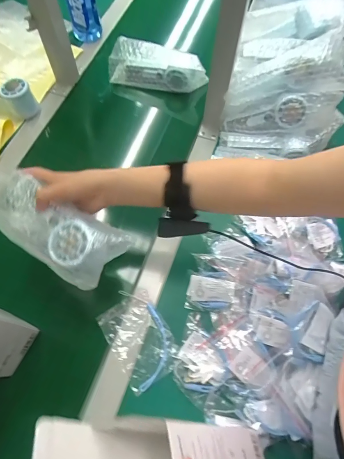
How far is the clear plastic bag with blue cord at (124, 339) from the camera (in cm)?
47.6
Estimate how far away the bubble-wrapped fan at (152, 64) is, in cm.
66.8
